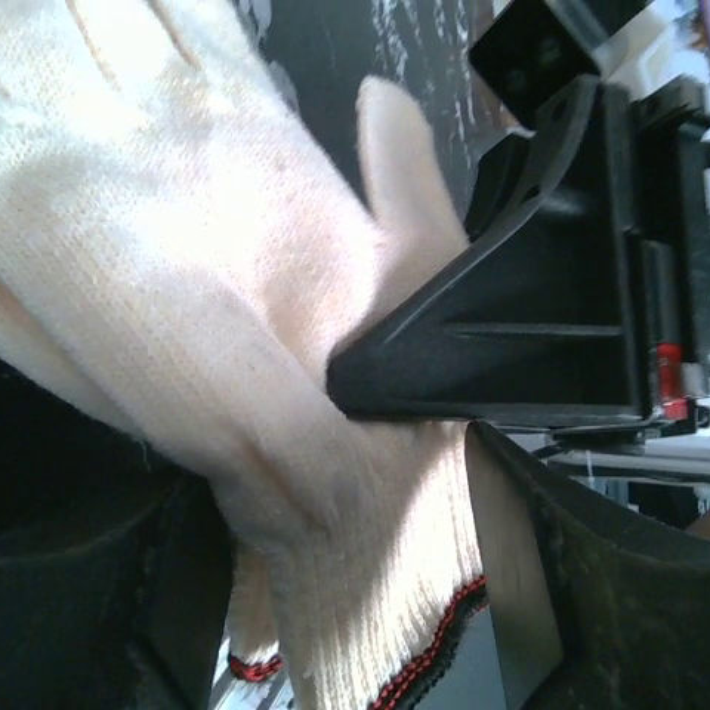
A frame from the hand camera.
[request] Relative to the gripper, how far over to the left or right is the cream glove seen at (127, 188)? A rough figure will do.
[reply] Left 4 cm.
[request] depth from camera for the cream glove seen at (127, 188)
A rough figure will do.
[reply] 11 cm.
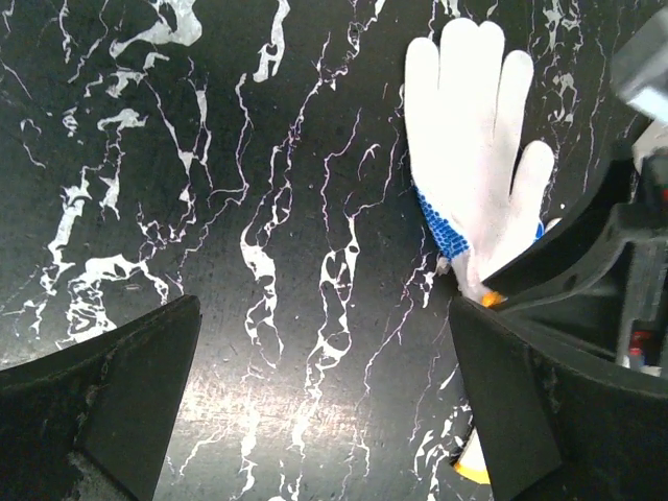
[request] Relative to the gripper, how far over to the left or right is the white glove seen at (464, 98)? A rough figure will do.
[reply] Right 10 cm.
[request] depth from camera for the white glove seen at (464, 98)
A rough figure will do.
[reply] 29 cm.
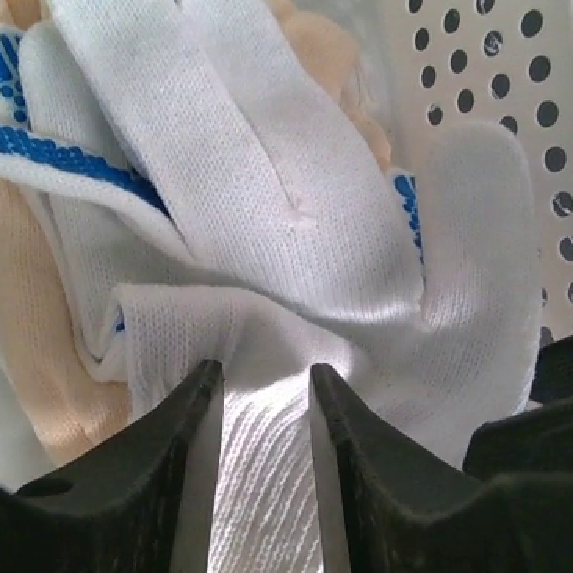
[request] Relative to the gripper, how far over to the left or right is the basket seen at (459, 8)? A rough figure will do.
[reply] Right 7 cm.
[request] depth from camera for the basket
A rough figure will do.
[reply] 22 cm.
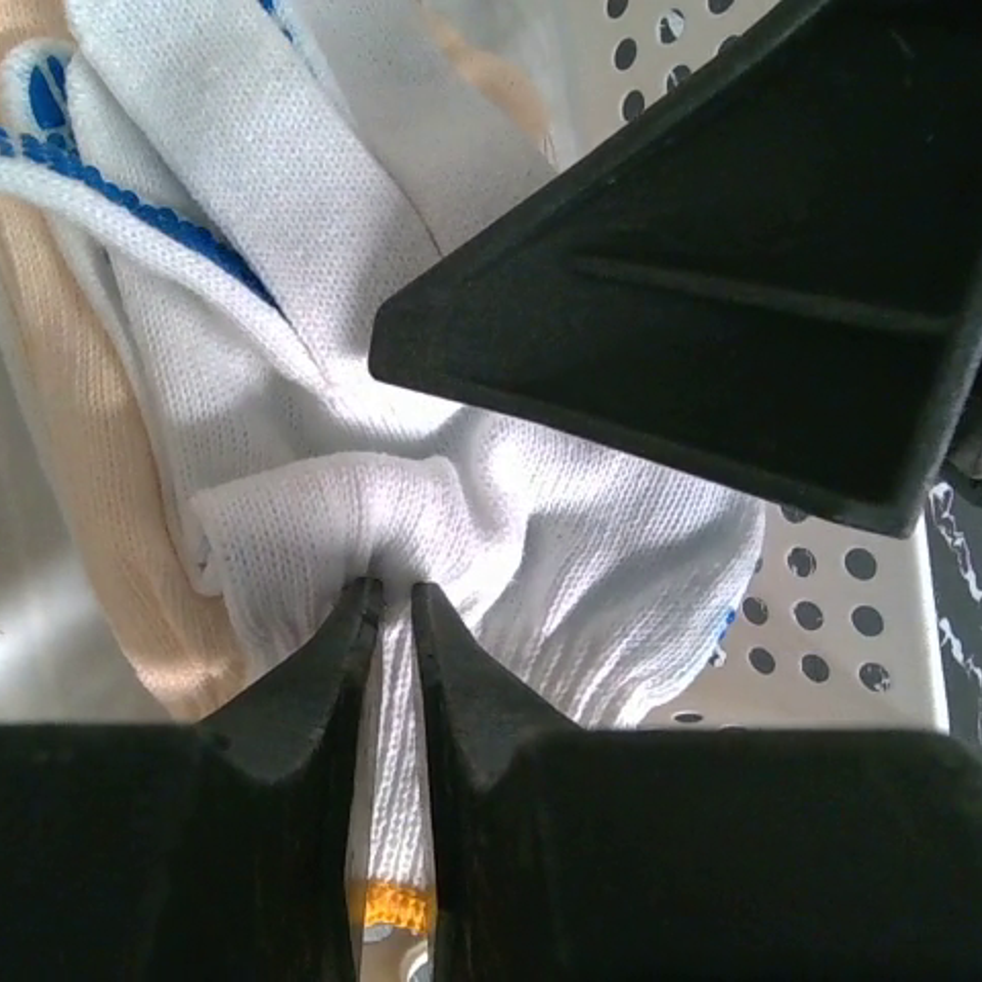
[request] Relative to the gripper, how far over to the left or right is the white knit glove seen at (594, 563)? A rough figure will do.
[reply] Right 4 cm.
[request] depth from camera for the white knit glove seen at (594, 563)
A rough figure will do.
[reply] 16 cm.
